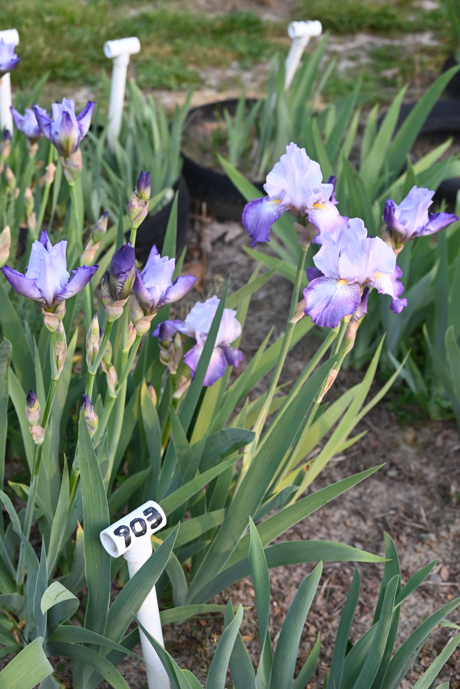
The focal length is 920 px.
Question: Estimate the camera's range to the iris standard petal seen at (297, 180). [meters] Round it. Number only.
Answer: 1.06

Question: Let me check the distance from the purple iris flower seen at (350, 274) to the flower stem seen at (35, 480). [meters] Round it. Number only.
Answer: 0.46

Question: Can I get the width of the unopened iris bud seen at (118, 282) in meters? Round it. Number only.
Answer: 0.03

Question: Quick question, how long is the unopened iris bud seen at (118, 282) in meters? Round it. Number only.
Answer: 0.09

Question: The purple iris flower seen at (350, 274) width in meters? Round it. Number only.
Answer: 0.12

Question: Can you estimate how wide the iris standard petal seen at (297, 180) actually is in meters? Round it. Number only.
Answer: 0.07

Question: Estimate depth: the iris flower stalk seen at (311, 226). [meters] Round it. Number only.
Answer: 1.11

